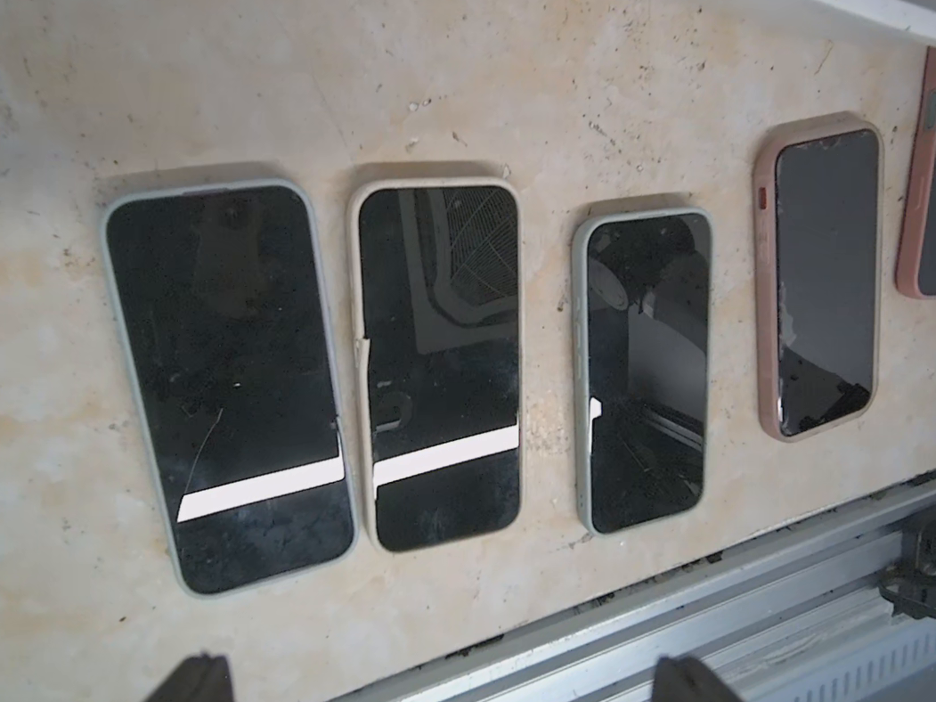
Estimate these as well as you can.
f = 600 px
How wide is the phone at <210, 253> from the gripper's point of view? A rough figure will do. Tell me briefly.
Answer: Around 7 cm across.
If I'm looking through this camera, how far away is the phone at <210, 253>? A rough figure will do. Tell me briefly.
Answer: 21 cm, roughly.
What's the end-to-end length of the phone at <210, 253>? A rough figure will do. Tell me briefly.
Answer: It's about 15 cm long.
